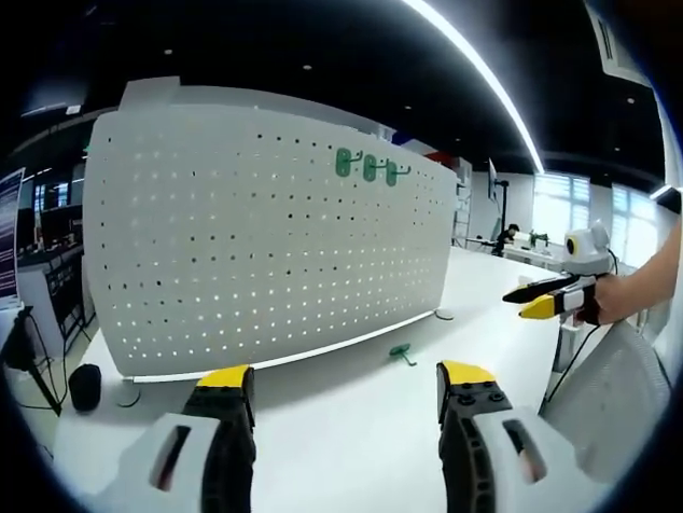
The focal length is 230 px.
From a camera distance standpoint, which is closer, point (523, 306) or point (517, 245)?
point (523, 306)

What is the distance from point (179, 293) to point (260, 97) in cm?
300.8

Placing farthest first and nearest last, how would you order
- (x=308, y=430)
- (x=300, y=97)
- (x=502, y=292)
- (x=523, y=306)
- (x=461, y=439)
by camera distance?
(x=300, y=97) > (x=502, y=292) > (x=523, y=306) > (x=308, y=430) > (x=461, y=439)

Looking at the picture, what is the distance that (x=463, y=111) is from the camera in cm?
262.6

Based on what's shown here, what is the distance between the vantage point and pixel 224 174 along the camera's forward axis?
0.770 ft

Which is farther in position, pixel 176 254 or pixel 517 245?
pixel 517 245

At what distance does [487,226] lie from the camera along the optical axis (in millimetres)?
4578

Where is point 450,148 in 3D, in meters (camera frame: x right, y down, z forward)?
(2.276, -2.278, 3.994)

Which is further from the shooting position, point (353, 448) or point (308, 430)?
point (308, 430)

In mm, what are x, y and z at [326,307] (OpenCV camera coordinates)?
(-24, 82, 361)

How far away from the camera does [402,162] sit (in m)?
0.387

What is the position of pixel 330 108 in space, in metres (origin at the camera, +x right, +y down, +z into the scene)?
(-0.168, -2.148, 2.805)

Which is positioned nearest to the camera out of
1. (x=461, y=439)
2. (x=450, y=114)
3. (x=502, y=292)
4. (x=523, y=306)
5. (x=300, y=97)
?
(x=461, y=439)

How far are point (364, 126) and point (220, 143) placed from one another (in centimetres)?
355.5

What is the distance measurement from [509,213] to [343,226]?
19.453 ft

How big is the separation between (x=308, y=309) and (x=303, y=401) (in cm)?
14.0

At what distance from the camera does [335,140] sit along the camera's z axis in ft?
0.999

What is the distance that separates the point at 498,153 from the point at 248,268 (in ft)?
17.889

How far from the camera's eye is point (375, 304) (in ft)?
1.391

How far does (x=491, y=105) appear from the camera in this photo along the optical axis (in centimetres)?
224.1

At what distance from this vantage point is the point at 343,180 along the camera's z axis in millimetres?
328

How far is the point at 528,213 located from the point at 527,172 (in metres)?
1.068

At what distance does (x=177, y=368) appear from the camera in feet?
0.772
